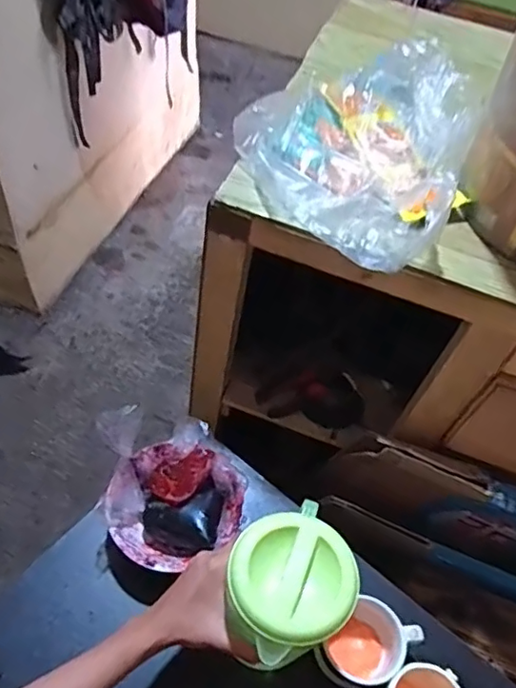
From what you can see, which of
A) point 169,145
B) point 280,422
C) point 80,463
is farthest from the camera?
point 169,145

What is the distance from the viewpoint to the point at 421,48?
657 millimetres

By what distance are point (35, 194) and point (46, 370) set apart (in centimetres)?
47.5

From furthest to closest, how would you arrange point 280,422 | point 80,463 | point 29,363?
point 29,363 > point 80,463 > point 280,422

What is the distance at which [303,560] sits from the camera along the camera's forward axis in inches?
18.83

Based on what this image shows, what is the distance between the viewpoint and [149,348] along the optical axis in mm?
1739

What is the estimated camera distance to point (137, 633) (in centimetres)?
47.6

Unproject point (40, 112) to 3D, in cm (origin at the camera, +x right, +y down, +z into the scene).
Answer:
(-56.1, -58.8, 153.9)

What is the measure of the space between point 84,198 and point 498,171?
4.870ft

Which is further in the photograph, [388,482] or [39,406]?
[39,406]

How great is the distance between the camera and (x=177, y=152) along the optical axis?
2299mm

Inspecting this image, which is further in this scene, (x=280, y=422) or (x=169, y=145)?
(x=169, y=145)

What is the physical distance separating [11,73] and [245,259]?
1.09 metres

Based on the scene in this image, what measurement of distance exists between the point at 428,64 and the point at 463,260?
0.683 ft

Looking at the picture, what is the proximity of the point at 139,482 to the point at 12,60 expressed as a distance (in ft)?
3.89

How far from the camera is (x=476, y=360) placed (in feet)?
2.05

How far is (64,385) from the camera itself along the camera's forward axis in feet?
5.22

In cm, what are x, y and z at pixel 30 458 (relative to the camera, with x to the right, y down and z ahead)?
(-56.6, 28.5, 139.5)

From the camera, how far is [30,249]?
1.62m

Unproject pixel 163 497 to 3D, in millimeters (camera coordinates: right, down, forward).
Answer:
(-107, 173, 635)

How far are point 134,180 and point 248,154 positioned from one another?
4.925ft

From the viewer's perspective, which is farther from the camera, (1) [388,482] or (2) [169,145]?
(2) [169,145]

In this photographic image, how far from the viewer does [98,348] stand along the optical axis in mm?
1706
